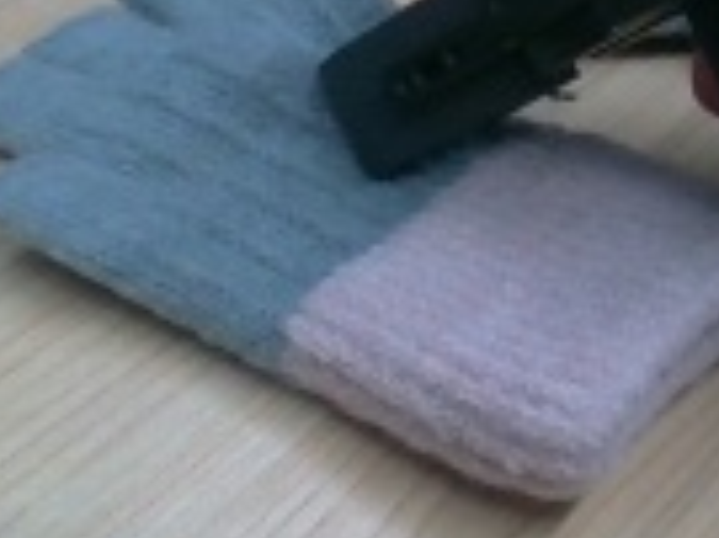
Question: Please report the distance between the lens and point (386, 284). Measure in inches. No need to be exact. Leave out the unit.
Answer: 7

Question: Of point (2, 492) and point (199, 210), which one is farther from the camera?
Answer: point (199, 210)

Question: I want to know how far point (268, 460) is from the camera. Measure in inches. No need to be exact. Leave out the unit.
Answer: 7

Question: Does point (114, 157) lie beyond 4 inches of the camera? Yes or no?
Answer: Yes.

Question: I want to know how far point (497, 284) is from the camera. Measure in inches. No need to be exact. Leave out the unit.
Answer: 7

